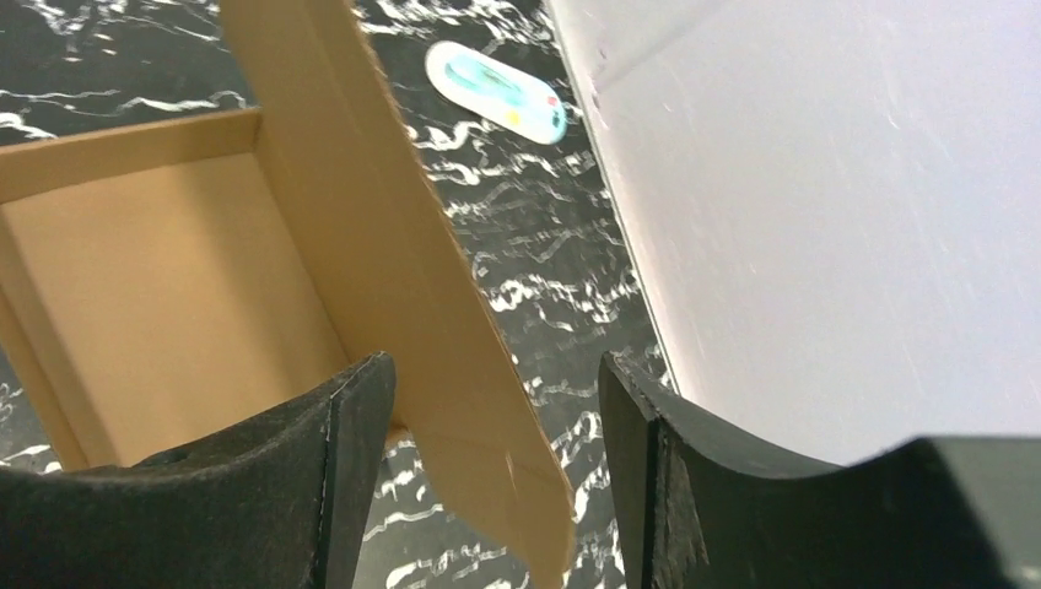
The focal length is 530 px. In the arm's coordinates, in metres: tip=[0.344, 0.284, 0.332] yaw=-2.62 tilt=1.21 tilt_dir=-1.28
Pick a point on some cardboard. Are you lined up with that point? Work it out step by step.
Cardboard: pixel (228, 250)
Going straight down, the gripper lands at: (300, 419)
Error right in the image ≈ -0.064 m
Error up in the image ≈ 0.125 m
Image right, in the arm's axes = (cos(yaw), sin(yaw)) = (cos(-2.62), sin(-2.62)) = (-0.867, -0.498)
Image up, in the arm's axes = (-sin(yaw), cos(yaw)) = (0.498, -0.867)
Move = error right × image right + error up × image up = -0.064 × (-0.867, -0.498) + 0.125 × (0.498, -0.867) = (0.118, -0.077) m
Goal = tip + move = (0.344, 0.284) + (0.118, -0.077) = (0.462, 0.207) m
Distance to move = √(0.118² + (-0.077)²) = 0.141 m
Lined up (within 0.02 m)? 0.141 ≥ 0.02, so no
